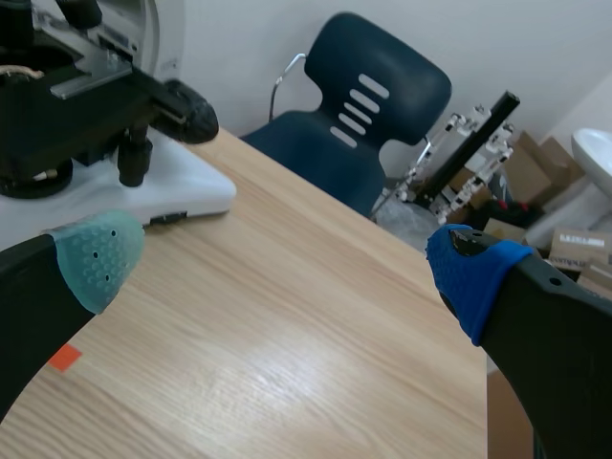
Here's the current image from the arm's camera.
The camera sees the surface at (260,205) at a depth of fifty-two centimetres.
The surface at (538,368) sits eight centimetres from the camera.
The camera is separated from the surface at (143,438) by twenty-nine centimetres.
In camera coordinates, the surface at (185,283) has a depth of forty centimetres.
